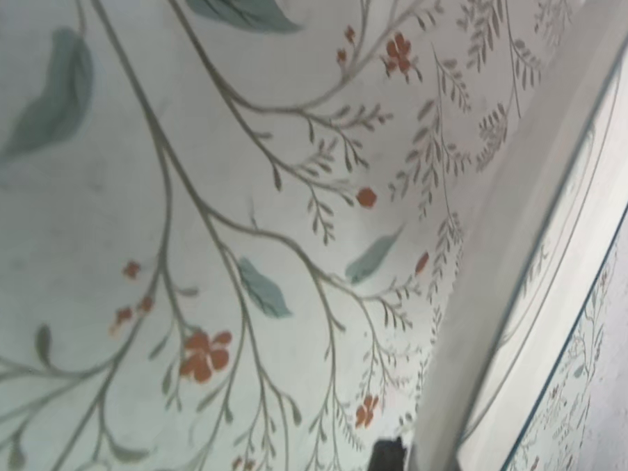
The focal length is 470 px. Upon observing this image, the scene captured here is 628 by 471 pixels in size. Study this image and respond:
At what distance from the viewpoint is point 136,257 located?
0.123 m

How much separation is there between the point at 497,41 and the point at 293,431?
0.167m

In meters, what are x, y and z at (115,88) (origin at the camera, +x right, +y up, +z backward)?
(-0.041, 0.030, -0.108)

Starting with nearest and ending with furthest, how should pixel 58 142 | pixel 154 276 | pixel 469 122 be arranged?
pixel 58 142
pixel 154 276
pixel 469 122

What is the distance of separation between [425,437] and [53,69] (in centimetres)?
9.4

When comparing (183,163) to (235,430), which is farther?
(235,430)

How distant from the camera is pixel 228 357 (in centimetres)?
15.0

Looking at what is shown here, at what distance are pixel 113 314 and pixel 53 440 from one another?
0.097ft

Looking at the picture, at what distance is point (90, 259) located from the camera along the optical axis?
0.118m

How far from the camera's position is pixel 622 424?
0.538 m

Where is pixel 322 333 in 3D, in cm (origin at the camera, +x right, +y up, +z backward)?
(0.4, -3.2, -17.2)

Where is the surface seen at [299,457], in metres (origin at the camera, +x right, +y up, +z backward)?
(-0.003, -0.078, -0.187)

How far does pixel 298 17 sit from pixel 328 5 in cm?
1.1

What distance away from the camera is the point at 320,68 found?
0.448 feet

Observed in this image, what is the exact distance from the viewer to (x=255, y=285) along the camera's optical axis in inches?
5.82

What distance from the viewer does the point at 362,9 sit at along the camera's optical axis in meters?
0.138

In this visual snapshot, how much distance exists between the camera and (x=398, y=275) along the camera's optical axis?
0.190 metres

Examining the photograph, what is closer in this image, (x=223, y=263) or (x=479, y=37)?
(x=223, y=263)

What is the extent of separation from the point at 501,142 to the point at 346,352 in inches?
4.60

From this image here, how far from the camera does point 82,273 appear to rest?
0.386 feet

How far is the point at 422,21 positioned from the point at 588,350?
415mm

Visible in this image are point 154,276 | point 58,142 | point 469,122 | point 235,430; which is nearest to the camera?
point 58,142

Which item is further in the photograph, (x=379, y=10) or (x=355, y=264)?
(x=355, y=264)
